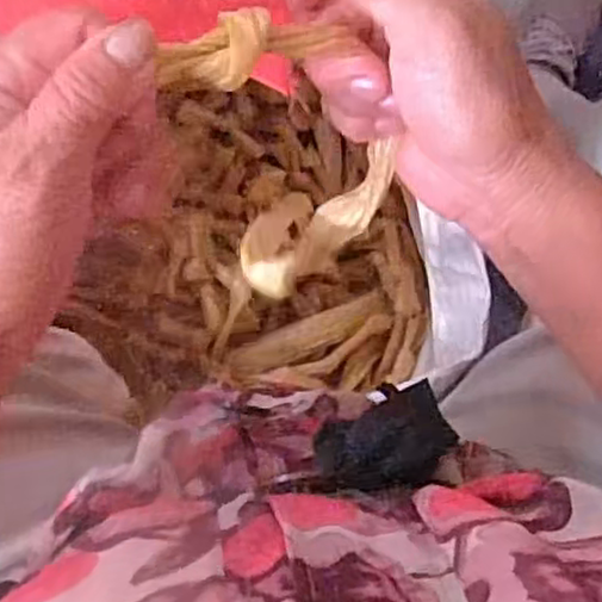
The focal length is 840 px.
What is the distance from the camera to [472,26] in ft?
0.877

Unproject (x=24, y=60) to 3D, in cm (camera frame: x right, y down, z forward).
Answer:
(-8.2, -7.2, 25.1)

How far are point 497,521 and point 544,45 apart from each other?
58.4 centimetres

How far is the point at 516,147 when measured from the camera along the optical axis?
0.914 ft

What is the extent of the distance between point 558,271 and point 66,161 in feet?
0.576

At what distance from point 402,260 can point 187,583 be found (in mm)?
417

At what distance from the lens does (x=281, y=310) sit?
65.1cm

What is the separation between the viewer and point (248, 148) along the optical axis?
0.634m

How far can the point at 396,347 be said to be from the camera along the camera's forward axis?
65.5 cm

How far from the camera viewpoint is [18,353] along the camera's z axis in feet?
0.910

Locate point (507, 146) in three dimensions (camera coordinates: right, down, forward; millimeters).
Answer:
(70, -52, 279)

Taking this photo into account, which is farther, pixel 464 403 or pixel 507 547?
pixel 464 403

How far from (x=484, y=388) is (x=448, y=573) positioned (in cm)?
24.7

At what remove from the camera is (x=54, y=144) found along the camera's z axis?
0.241 metres

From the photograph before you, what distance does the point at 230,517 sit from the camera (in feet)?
0.944

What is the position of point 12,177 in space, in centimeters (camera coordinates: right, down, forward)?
(-8.1, -3.5, 24.0)

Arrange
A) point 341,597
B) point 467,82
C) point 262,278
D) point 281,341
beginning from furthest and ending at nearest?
point 281,341 > point 262,278 > point 467,82 > point 341,597

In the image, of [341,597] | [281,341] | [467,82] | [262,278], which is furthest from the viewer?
[281,341]

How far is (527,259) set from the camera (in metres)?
0.308

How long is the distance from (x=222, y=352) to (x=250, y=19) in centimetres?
37.3

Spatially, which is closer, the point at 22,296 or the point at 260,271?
the point at 22,296

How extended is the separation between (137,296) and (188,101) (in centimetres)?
14.4

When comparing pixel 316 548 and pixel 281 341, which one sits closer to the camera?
pixel 316 548
